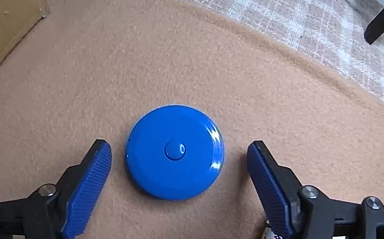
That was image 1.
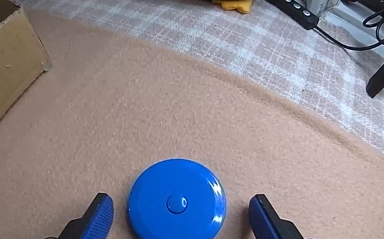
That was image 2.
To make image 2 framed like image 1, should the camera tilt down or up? down
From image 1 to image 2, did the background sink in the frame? yes
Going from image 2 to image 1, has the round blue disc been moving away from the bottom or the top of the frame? the bottom
